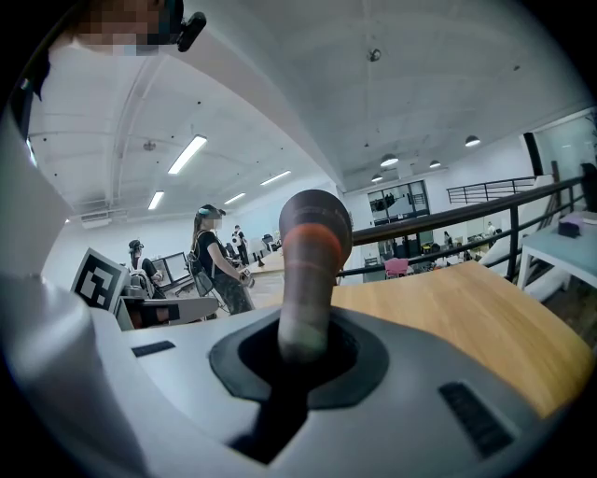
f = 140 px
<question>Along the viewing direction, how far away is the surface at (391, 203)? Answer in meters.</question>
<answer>6.025</answer>
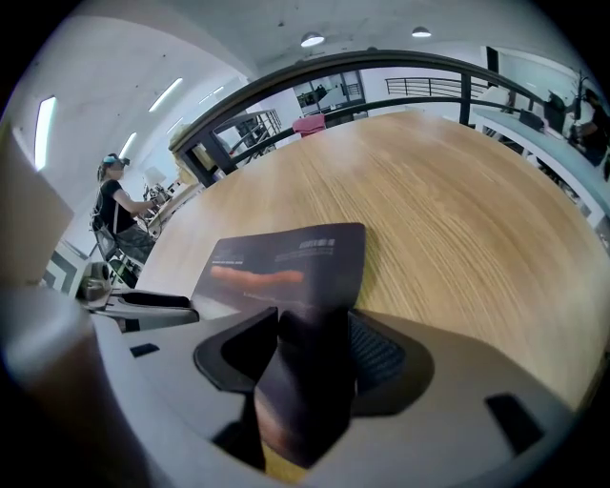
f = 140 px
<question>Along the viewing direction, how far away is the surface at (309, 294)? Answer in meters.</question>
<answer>0.120</answer>
